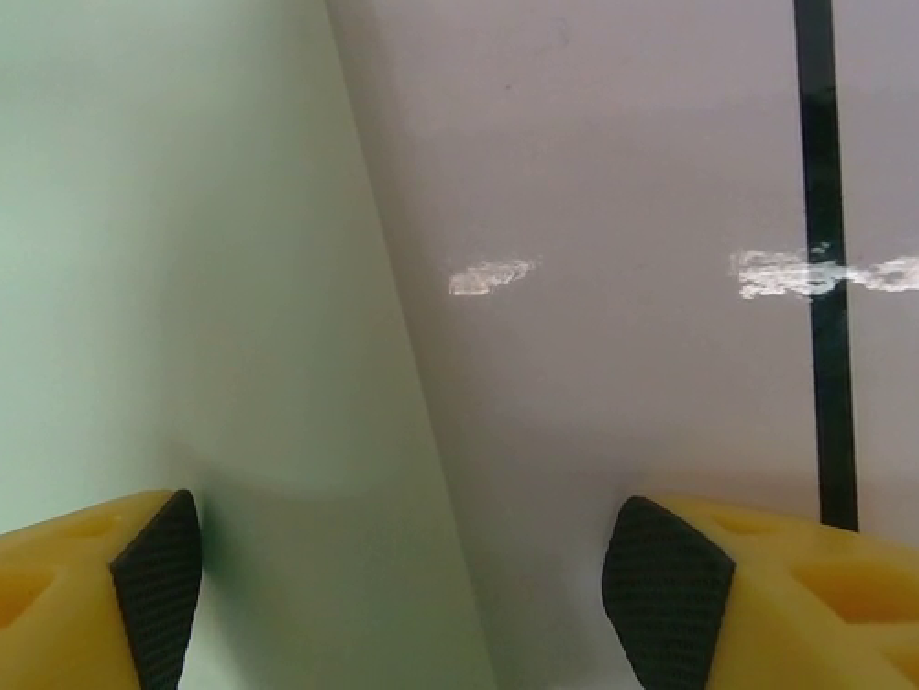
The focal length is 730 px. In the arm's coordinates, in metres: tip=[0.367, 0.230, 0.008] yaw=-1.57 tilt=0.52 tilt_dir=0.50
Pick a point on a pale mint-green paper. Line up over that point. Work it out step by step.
Pale mint-green paper: pixel (105, 138)
Where the gripper would land: (417, 524)
Offset right in the image ≈ -0.043 m
Offset up in the image ≈ 0.052 m
Image right, in the arm's axes = (cos(yaw), sin(yaw)) = (cos(-1.57), sin(-1.57)) = (0.001, -1.000)
Image up, in the arm's axes = (-sin(yaw), cos(yaw)) = (1.000, 0.001)
Move = offset right × image right + offset up × image up = -0.043 × (0.001, -1.000) + 0.052 × (1.000, 0.001) = (0.052, 0.043) m
New position = tip + move = (0.367, 0.230) + (0.052, 0.043) = (0.419, 0.273) m
Distance to move = √(0.052² + 0.043²) = 0.067 m
Already lined up (within 0.02 m)? 0.067 ≥ 0.02, so no
